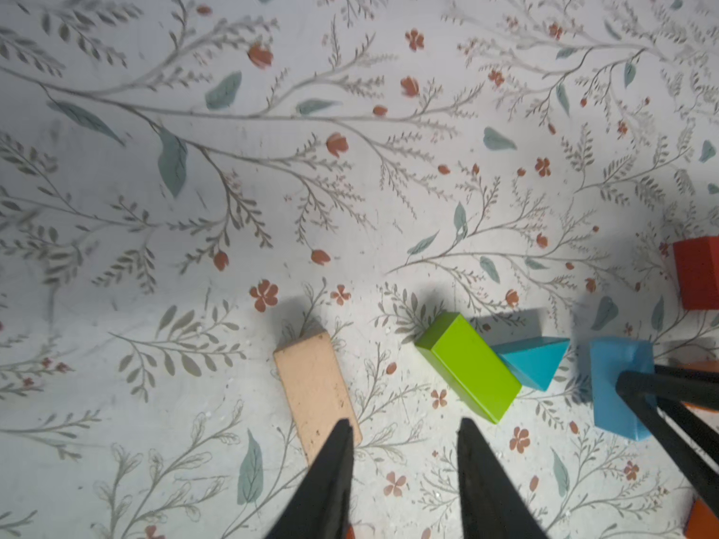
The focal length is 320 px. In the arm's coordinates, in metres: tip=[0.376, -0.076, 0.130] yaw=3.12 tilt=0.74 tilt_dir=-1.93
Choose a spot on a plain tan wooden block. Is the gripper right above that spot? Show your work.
Plain tan wooden block: pixel (315, 387)
Spot straight below the gripper: (351, 380)
Offset right in the picture ≈ -0.023 m
Offset up in the picture ≈ 0.002 m
Picture right, in the arm's axes = (cos(yaw), sin(yaw)) = (cos(3.12), sin(3.12)) = (-1.000, 0.022)
Picture up, in the arm's axes = (-sin(yaw), cos(yaw)) = (-0.022, -1.000)
Move = offset right · picture right + offset up · picture up = -0.023 · (-1.000, 0.022) + 0.002 · (-0.022, -1.000) = (0.023, -0.003) m
Target = tip + move = (0.376, -0.076) + (0.023, -0.003) = (0.399, -0.079) m
Distance to move = √(0.023² + (-0.003)²) = 0.023 m
Lined up (within 0.02 m)? 0.023 ≥ 0.02, so no
